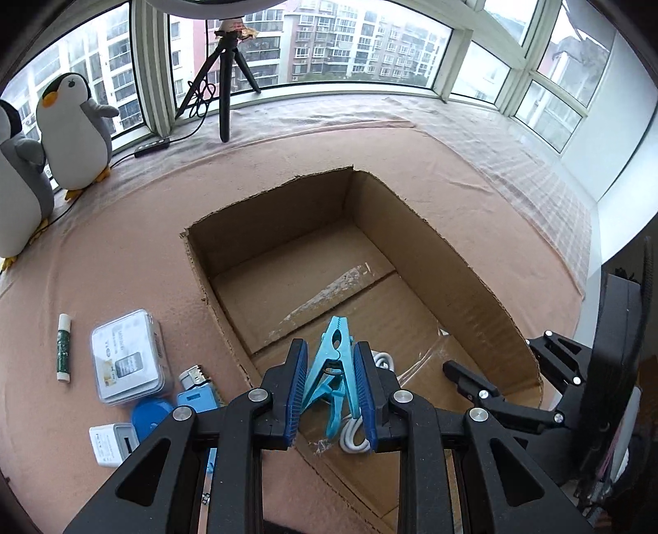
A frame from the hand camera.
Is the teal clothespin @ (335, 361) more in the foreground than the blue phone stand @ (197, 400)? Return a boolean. True
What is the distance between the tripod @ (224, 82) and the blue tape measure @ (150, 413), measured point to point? Roughly 43.3 cm
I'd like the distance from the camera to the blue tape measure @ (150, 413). Roughly 13.3 cm
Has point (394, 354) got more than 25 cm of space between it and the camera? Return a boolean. False
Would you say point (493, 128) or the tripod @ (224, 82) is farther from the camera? Point (493, 128)
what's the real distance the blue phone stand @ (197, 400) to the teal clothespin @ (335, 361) Roughly 11.0 cm
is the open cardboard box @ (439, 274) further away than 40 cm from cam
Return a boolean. False
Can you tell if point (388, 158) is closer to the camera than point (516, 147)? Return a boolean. True
